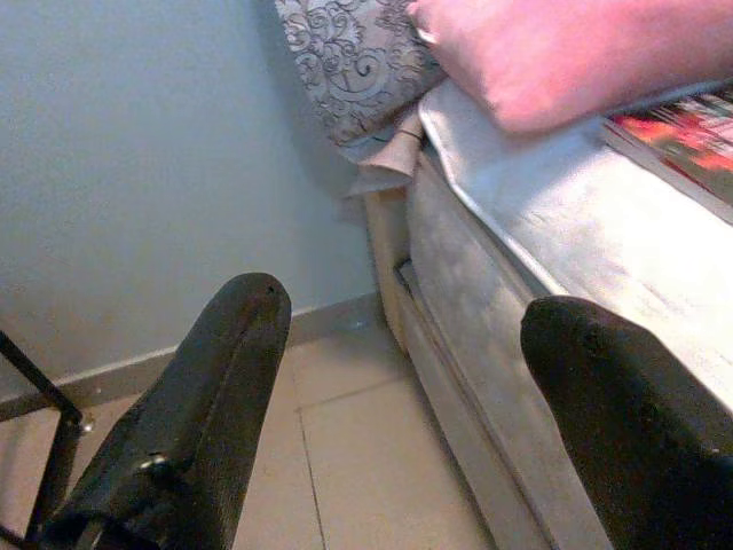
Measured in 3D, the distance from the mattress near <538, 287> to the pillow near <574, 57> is 0.17 m.
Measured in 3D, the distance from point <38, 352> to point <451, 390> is 0.83 m.
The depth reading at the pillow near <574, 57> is 0.33 m.
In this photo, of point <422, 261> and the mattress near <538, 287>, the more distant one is point <422, 261>.
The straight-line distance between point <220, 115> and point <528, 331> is 0.75 m.
